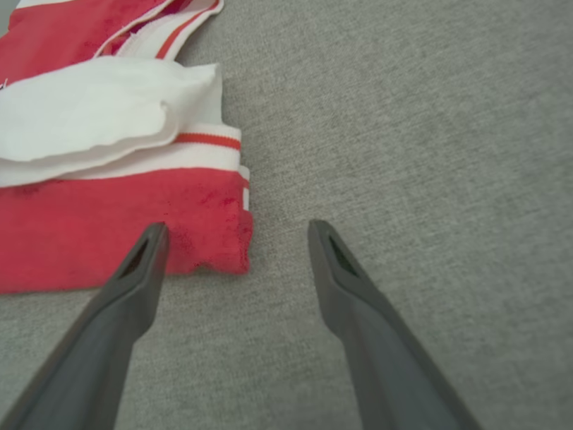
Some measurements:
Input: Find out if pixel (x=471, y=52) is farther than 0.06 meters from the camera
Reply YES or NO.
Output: YES
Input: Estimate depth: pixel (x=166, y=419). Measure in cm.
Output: 10.4
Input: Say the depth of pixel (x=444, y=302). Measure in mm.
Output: 101
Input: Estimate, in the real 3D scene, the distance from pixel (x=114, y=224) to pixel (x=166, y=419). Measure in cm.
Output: 6.8
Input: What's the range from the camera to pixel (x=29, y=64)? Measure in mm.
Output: 184
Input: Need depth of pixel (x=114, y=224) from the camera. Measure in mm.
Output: 122
